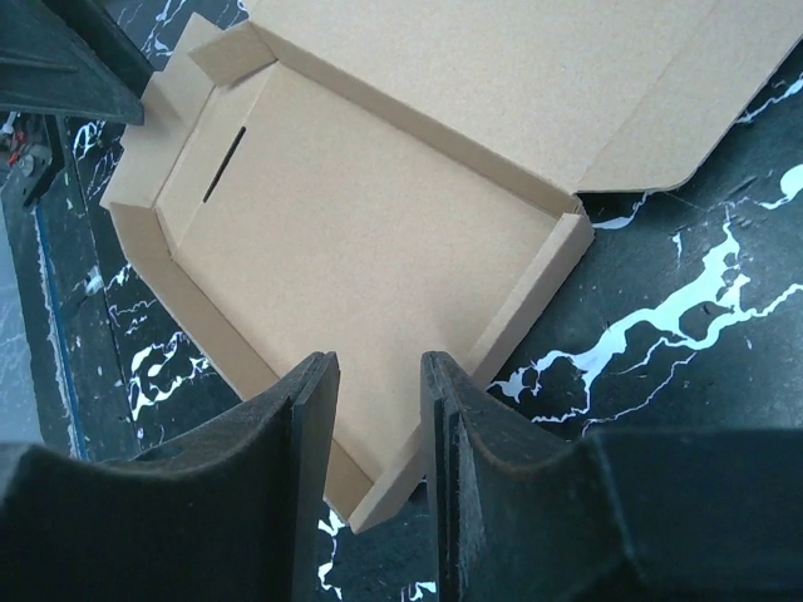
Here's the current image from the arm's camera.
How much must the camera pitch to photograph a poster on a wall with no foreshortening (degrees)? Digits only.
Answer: 57
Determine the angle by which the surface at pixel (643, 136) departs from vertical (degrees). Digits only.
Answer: 70
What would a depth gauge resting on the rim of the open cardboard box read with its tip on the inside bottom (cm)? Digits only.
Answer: 2.5
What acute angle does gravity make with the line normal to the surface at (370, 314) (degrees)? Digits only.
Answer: 1
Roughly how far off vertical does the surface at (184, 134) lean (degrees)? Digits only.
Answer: 50
